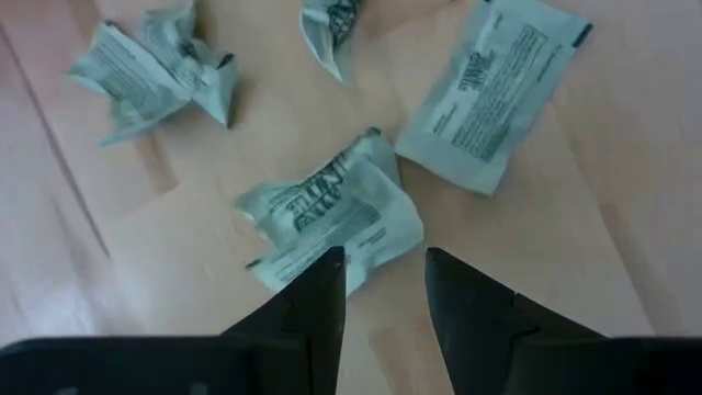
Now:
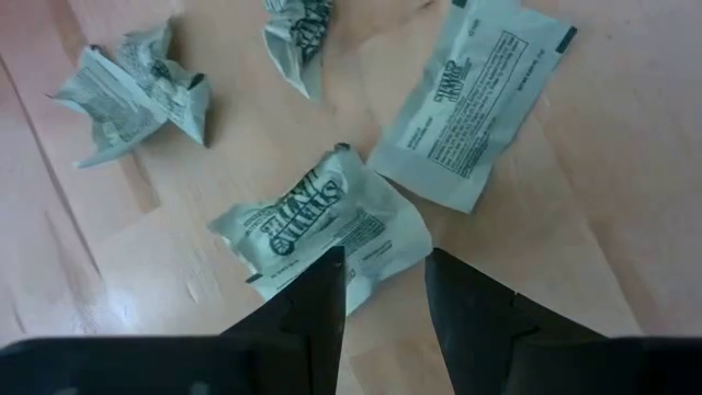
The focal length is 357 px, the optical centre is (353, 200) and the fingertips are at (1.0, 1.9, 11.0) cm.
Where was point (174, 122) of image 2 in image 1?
[199, 102]
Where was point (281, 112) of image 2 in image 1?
[309, 95]
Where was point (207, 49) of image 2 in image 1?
[234, 30]
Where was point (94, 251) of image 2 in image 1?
[103, 233]
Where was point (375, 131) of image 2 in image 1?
[402, 116]
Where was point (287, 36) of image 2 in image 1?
[327, 20]
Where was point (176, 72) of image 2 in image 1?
[202, 52]
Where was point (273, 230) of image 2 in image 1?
[299, 209]
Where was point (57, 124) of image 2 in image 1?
[67, 101]
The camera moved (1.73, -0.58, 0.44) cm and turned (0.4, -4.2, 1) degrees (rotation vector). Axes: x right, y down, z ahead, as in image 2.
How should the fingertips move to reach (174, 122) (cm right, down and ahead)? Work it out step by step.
Match in image 1: (199, 102)
Lens distortion: small
Without the rotation = (199, 102) rotated by (-0.4, 4.2, -1) degrees = (228, 110)
Shift in x = 228 - 174 = 54 px
Pixels from centre = 228 - 353 = -125 px
Depth = (focal length * move right - pixels from centre * move ahead) / shift = (357 * 1.73 - (-125) * 0.44) / 54 = (617.61 - (-55)) / 54 = 672.61 / 54 = 12.5 cm
Right of the camera = (x - centre x) * depth / focal length = (174 - 353) * 12.5 / 357 = -6.3 cm
Down from the camera = (y - centre y) * depth / focal length = (122 - 200) * 12.5 / 357 = -2.7 cm
From the fingertips = (right, down, depth) - fingertips = (-6.3, -2.7, 12.5) - (1.0, 1.9, 11.0) = (-7.3, -4.6, 1.5) cm
Between the fingers? no
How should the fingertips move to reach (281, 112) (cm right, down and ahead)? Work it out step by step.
Match in image 1: (309, 95)
Lens distortion: small
Without the rotation = (309, 95) rotated by (-0.4, 4.2, -1) degrees = (334, 99)
Shift in x = 334 - 281 = 53 px
Pixels from centre = 334 - 353 = -19 px
Depth = (focal length * move right - pixels from centre * move ahead) / shift = (357 * 1.73 - (-19) * 0.44) / 53 = (617.61 - (-8.36)) / 53 = 625.97 / 53 = 11.8 cm
Right of the camera = (x - centre x) * depth / focal length = (281 - 353) * 11.8 / 357 = -2.4 cm
Down from the camera = (y - centre y) * depth / focal length = (112 - 200) * 11.8 / 357 = -2.9 cm
From the fingertips = (right, down, depth) - fingertips = (-2.4, -2.9, 11.8) - (1.0, 1.9, 11.0) = (-3.4, -4.8, 0.8) cm
Between the fingers? no
